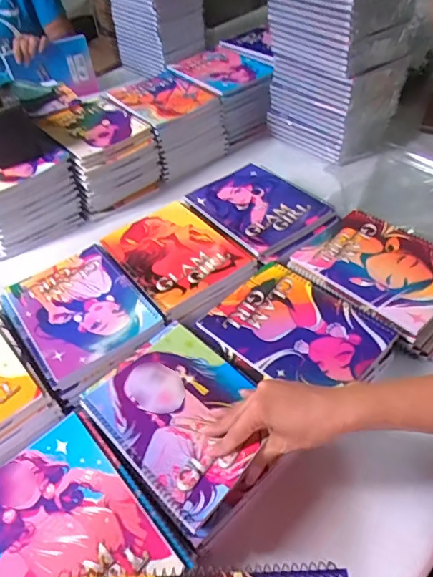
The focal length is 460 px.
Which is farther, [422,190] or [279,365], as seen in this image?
[422,190]

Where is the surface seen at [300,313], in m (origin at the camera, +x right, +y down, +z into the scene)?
(0.104, 0.031, 0.567)

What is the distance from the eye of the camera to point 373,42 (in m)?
0.738

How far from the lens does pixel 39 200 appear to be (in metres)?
0.762

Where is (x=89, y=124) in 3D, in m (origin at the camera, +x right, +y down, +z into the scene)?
(-0.234, -0.301, 0.838)

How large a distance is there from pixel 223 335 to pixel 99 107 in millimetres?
563

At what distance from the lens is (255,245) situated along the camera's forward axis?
0.655 metres

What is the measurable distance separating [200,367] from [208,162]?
51.9cm

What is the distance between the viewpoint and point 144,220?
72.1 centimetres

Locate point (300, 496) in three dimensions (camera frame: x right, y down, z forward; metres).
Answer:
(0.084, 0.208, 0.458)

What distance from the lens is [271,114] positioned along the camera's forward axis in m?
0.931

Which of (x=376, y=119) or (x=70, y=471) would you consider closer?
(x=70, y=471)

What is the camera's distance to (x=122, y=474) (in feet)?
1.464

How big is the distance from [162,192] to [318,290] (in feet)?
1.369

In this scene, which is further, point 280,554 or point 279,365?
point 279,365

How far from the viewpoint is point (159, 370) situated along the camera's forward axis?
52.6 cm

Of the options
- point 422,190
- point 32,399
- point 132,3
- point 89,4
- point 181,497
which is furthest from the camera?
point 89,4

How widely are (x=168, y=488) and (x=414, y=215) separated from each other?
58.3 cm

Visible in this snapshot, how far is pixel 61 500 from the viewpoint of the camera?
43.4 centimetres

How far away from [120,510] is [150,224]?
16.65 inches

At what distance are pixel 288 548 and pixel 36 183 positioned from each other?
0.637m

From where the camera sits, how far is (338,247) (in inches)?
25.38

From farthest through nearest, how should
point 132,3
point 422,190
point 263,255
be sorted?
point 132,3
point 422,190
point 263,255
